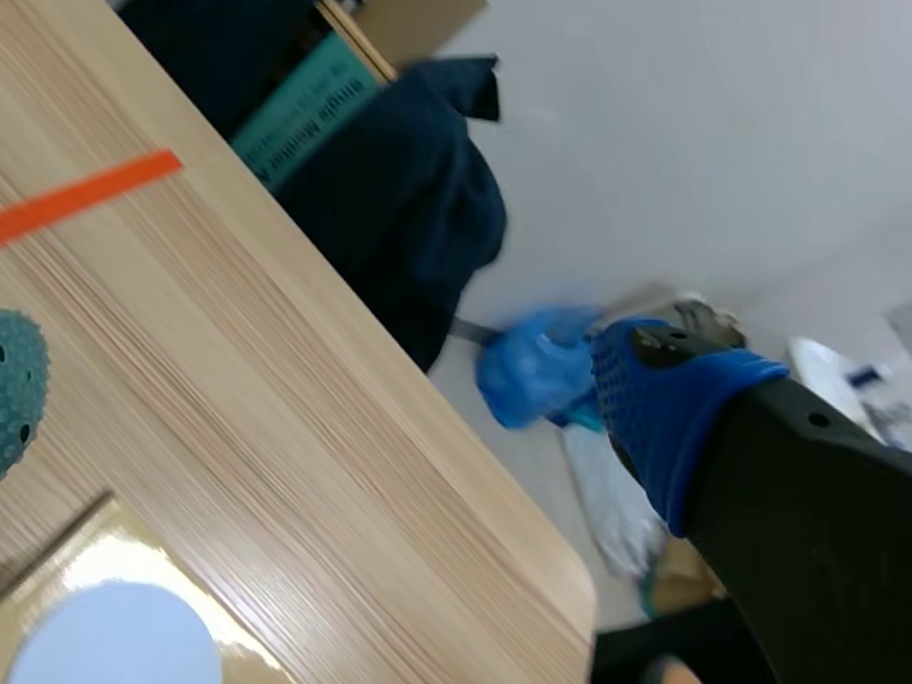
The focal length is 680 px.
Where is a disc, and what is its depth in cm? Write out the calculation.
Position in the image: (112, 671)
Opposite edges: (16, 659), (218, 659)
Size in the image = 218 - 16 = 202 px
Physical size: about 6.9 cm
Distance from the camera = focal length * physical size / size in the image = 680 * 6.9 / 202 = 23.2 cm
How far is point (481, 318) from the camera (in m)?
1.98
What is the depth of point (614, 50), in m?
1.20
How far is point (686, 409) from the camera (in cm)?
9.2
